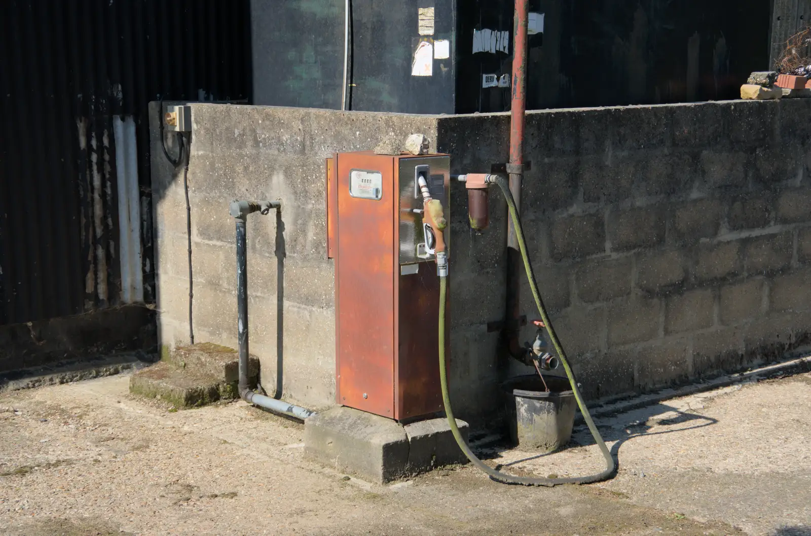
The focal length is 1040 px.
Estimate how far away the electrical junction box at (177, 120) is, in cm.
735.2
